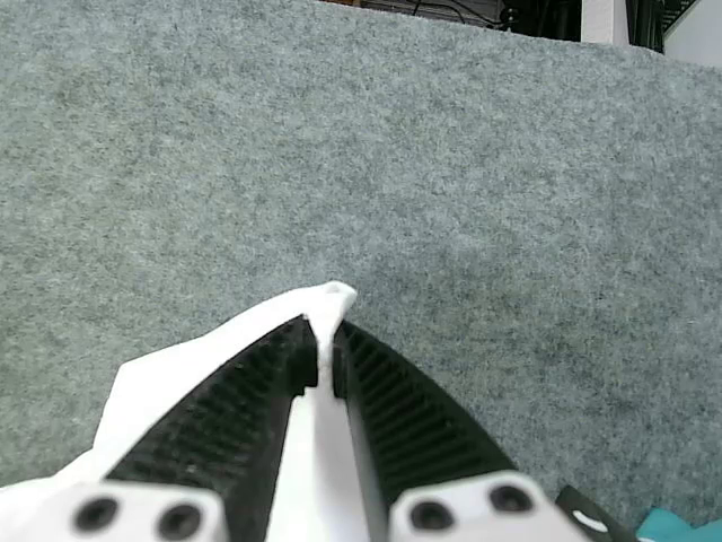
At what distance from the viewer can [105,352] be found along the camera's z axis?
8.07 inches

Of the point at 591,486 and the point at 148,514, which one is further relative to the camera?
the point at 591,486

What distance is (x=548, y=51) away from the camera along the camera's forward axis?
0.789ft

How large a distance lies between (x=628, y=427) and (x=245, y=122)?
0.203m

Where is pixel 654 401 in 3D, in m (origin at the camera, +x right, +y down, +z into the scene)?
(0.117, 0.053, 0.201)

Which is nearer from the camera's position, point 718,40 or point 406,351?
point 406,351

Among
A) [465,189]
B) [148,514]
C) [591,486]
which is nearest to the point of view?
[148,514]

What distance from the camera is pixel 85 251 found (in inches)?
8.50

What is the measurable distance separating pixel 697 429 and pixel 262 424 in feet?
0.604

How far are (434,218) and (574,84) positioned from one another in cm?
9.2

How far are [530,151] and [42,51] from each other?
23.0 centimetres

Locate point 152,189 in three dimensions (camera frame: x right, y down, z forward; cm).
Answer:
(-8.8, -3.3, 22.3)

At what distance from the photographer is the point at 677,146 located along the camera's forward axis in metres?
0.227

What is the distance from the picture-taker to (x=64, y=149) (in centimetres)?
22.7

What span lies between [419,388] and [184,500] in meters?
0.052

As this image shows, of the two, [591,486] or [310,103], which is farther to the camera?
[310,103]

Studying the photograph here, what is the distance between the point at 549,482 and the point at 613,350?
58 millimetres

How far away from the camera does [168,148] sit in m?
0.228

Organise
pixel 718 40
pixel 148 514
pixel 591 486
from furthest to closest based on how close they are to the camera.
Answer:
pixel 718 40
pixel 591 486
pixel 148 514

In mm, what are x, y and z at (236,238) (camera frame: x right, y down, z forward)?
(-51, -11, 218)

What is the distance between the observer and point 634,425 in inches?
7.83

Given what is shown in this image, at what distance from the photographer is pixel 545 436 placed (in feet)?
0.649

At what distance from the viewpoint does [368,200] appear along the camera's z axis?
0.734ft
